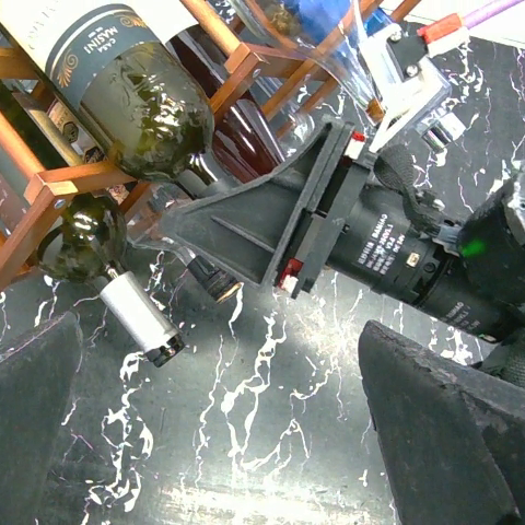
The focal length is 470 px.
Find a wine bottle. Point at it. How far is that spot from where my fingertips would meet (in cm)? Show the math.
Where the fingertips would meet: pixel (215, 323), depth ~ 14.9 cm
Wine bottle: pixel (111, 71), depth ~ 27.4 cm
Forward = object depth - fingertip depth = 27.4 - 14.9 = 12.5 cm
Right of the fingertips ~ -6.3 cm
Down from the fingertips ~ -13.1 cm
Total distance = sqrt(forward**2 + right**2 + down**2) = sqrt(12.5**2 + (-6.3)**2 + (-13.1)**2) = 19.2 cm
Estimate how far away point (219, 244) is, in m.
0.279
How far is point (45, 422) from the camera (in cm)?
12.1
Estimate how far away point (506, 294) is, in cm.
22.3
